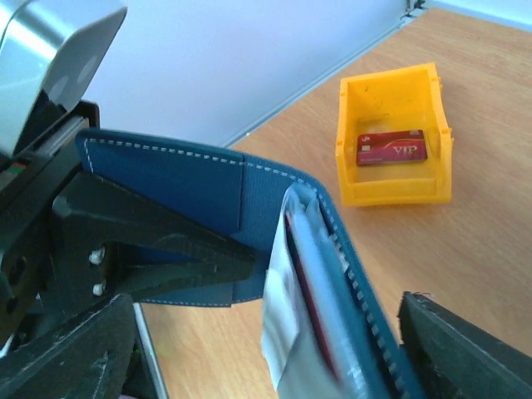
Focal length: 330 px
[request] In this image, is the yellow bin narrower than 7.2 inches? (Y/N)
[reply] Y
[request] What depth does the camera see the red credit card at (392,147) at (inches)?
[reply] Close to 17.6 inches.
